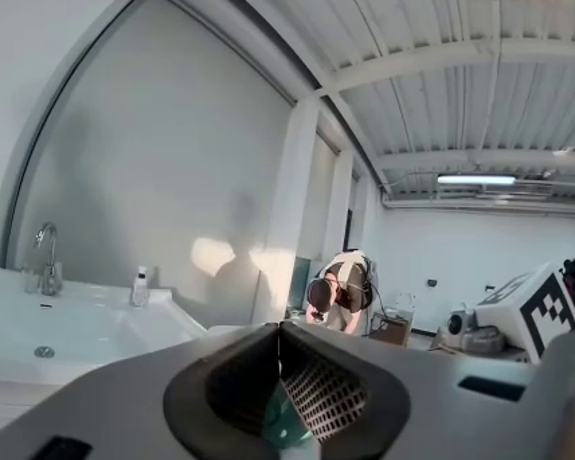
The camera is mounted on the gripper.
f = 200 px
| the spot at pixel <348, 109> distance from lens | 179 cm |
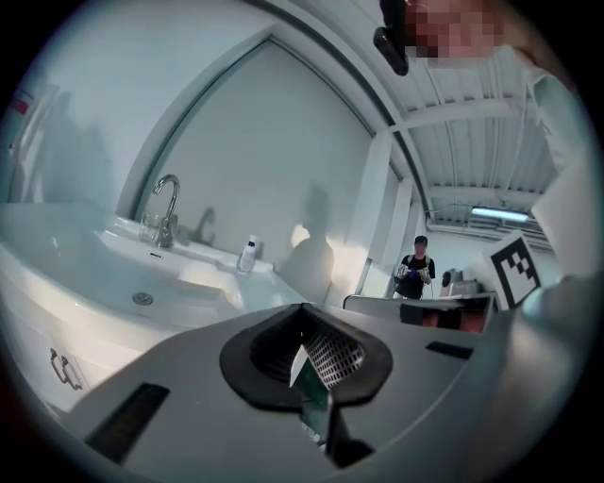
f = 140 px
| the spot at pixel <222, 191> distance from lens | 64 cm |
